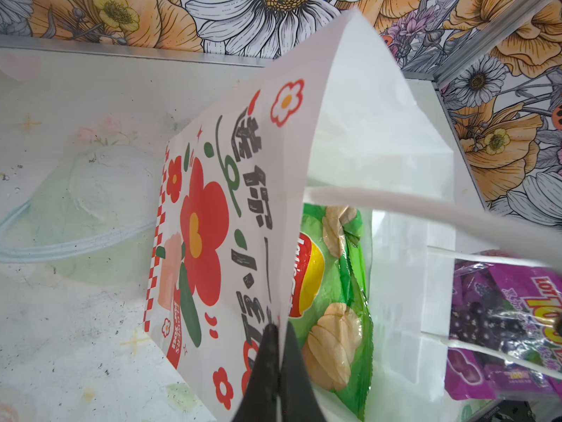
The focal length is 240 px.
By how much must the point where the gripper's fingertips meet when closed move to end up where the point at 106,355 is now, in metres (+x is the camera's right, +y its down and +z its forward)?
(-0.216, 0.120, 0.204)

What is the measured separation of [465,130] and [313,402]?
2.900ft

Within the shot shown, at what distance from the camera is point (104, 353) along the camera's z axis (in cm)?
29.9

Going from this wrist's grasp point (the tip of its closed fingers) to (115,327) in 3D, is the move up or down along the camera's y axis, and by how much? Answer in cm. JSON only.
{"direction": "down", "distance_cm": 9.2}

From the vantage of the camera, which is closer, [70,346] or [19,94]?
[70,346]

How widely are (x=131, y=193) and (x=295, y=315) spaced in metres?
0.31

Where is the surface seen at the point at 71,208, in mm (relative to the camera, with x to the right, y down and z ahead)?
(-290, -3, 325)

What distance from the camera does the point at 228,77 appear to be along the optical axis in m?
0.46

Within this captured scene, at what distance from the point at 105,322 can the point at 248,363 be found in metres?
0.31

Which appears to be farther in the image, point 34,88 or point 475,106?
point 475,106

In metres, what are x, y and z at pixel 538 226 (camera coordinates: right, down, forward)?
(0.639, 0.035, 0.593)

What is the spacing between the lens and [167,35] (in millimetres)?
429

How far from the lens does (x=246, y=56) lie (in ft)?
1.67

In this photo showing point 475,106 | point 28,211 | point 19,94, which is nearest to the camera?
point 28,211

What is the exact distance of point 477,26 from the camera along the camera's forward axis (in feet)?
1.94

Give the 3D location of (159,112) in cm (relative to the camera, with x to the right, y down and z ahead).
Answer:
(-20.8, -15.8, 39.9)

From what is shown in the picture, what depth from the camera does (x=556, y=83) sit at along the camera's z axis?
527 millimetres

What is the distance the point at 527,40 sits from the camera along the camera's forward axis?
1.827 feet

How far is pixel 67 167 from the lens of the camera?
335mm

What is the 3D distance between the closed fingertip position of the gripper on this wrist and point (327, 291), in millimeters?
107

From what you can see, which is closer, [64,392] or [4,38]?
[64,392]

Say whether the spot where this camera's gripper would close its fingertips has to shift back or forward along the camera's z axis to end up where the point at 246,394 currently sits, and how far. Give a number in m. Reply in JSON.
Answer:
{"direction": "back", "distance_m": 0.031}

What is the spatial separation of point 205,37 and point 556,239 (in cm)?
54.6

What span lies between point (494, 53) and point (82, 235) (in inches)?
38.50

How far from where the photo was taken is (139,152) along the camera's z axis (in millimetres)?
372

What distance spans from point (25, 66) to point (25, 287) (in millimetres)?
308

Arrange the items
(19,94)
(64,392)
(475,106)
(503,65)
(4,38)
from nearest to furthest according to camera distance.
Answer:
(64,392) < (19,94) < (4,38) < (503,65) < (475,106)
